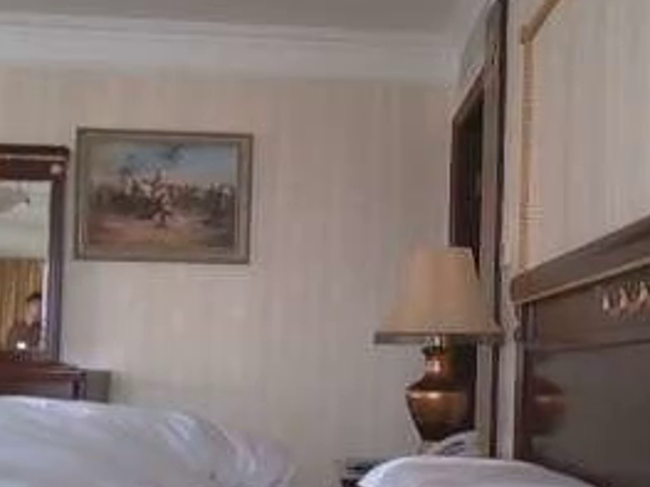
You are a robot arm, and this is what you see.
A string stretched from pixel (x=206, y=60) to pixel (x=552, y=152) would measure 7.7 ft.
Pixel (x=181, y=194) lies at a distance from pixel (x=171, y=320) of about 1.9 ft.
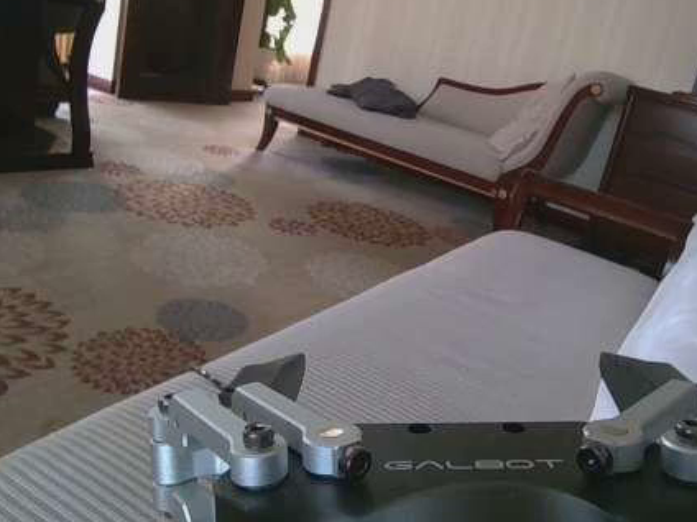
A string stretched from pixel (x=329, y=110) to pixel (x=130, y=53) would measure 5.1 ft.
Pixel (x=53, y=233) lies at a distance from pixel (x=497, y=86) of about 8.3 ft.
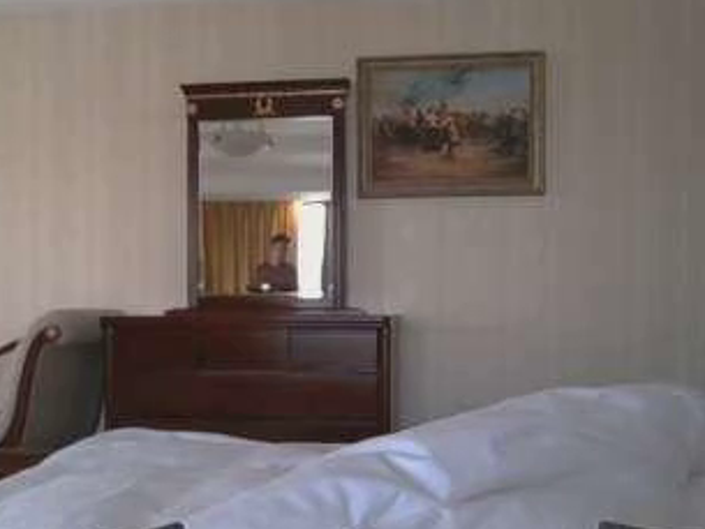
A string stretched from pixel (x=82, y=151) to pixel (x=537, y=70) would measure 6.7 ft.
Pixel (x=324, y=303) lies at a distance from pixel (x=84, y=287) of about 3.6 ft.
